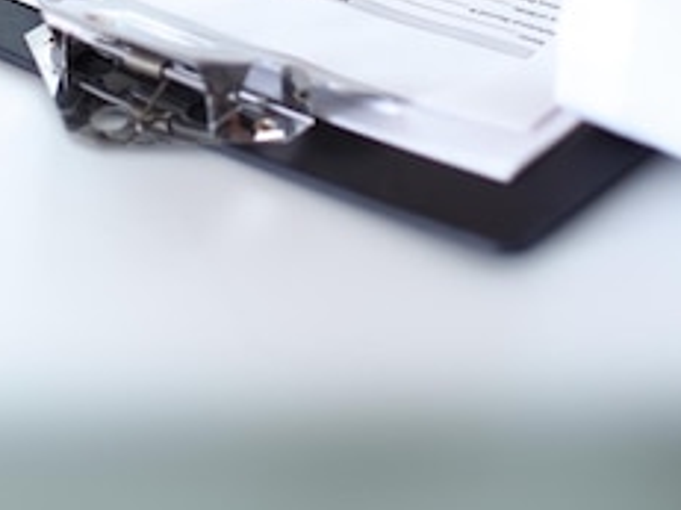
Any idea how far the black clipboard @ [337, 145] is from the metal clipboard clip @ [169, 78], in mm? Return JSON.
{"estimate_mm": 49}

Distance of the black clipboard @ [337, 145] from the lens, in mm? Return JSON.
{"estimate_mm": 685}

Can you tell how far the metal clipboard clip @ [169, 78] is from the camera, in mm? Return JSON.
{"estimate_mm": 706}

